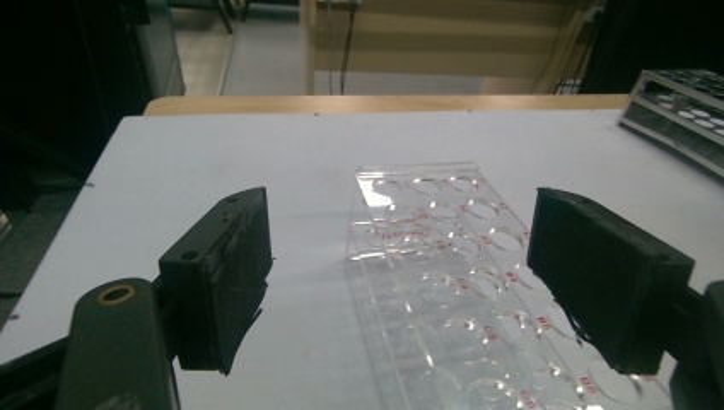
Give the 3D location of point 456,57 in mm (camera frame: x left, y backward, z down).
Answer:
(-408, -1588, -636)

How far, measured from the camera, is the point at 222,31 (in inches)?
119.93

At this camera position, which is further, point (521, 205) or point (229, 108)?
point (229, 108)

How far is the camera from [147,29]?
1251 millimetres

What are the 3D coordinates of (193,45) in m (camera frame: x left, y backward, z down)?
(1.224, -2.684, -1.166)

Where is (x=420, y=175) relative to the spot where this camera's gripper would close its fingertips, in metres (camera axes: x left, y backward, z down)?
(-0.025, -0.106, -0.020)

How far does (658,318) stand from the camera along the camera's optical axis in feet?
0.23

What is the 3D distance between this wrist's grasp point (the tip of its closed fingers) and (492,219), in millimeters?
102

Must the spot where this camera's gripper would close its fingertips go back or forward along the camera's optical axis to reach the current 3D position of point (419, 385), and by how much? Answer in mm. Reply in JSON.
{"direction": "forward", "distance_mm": 81}

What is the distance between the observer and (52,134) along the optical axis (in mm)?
1170

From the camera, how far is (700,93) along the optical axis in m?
0.40

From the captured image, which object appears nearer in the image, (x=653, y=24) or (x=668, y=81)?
(x=668, y=81)

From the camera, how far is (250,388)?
7.21 inches

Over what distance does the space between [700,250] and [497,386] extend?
0.25m

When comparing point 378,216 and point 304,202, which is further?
point 304,202

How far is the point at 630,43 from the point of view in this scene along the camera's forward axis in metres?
1.25

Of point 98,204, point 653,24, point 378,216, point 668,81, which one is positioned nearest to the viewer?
point 378,216

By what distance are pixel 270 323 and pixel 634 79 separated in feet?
4.96

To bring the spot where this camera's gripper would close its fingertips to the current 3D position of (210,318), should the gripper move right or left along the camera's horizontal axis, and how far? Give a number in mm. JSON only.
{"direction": "left", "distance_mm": 37}

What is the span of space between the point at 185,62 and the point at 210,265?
2.76 metres

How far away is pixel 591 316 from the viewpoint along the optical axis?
8.1cm

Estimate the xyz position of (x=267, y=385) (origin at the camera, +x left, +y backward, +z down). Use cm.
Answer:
(4.7, -18.5, 9.0)

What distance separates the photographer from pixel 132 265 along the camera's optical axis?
0.23 meters

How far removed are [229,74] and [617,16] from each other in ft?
6.64

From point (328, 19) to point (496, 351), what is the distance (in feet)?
4.83

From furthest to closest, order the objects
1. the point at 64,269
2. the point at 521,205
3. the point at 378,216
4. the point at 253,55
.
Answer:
the point at 253,55 → the point at 521,205 → the point at 64,269 → the point at 378,216

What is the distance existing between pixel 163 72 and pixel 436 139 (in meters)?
1.40
